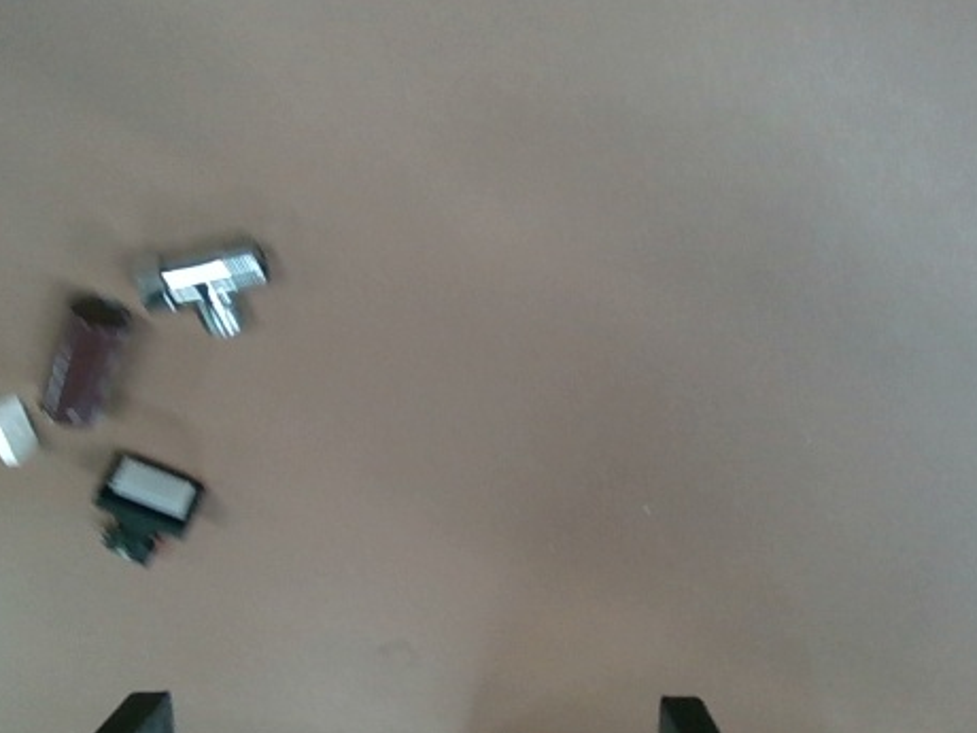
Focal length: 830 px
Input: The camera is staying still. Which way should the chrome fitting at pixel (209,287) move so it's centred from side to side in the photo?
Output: Right
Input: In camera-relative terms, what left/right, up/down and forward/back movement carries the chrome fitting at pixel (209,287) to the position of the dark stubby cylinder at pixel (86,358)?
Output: 0.062 m to the left / 0.031 m down / 0.010 m forward
